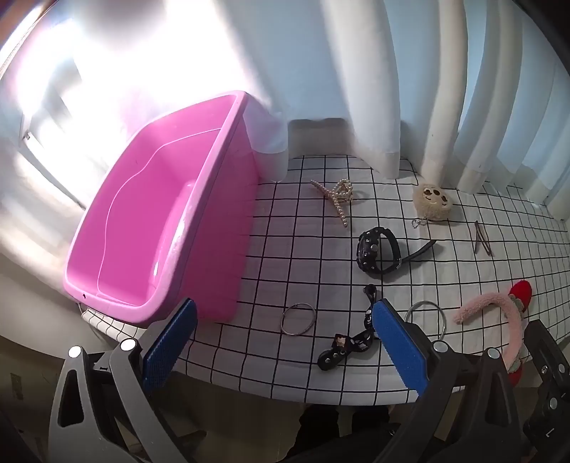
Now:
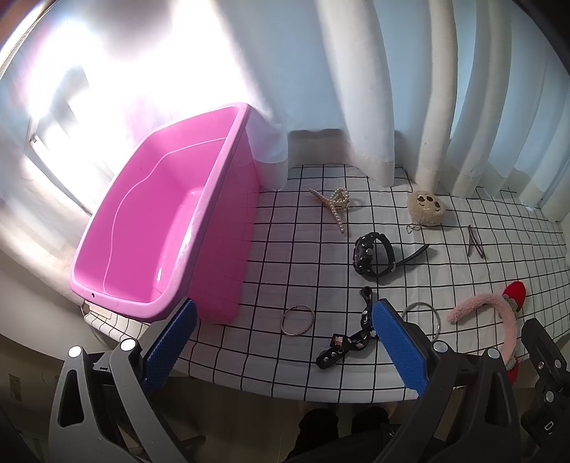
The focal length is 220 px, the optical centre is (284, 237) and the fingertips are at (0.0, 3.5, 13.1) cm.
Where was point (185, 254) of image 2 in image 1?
[176, 251]
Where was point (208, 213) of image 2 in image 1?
[201, 208]
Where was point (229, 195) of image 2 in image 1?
[226, 187]
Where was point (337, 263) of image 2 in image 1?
[340, 259]
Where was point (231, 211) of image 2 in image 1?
[227, 204]
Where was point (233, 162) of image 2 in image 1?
[230, 153]
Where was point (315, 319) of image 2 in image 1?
[316, 318]
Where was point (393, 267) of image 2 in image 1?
[398, 264]
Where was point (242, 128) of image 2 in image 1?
[239, 117]
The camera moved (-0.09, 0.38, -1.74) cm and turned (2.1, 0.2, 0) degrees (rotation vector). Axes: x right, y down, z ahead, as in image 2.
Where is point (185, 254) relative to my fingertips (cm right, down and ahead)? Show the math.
Match in image 1: (176, 251)
Lens distortion: too large to triangulate
Estimated depth: about 17.3 cm
Right of the camera: about -8.4 cm
Down from the camera: about 1.4 cm
From the fingertips = (right, down, depth) - fingertips = (-8.4, 1.4, 17.3) - (0.0, 3.5, 13.1) = (-8.4, -2.1, 4.2) cm
Would the fingertips close on that exact spot? no
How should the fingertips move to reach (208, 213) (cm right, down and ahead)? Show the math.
Match in image 1: (201, 208)
Lens distortion: small
Corrected for the turn = (201, 208) rotated by (-2.1, -0.2, 0) degrees = (200, 216)
Shift in x = 200 - 208 = -8 px, too small to triangulate
Estimated depth: about 19.9 cm
Right of the camera: about -7.3 cm
Down from the camera: about -2.3 cm
From the fingertips = (right, down, depth) - fingertips = (-7.3, -2.3, 19.9) - (0.0, 3.5, 13.1) = (-7.3, -5.8, 6.8) cm
Would the fingertips close on that exact spot? no
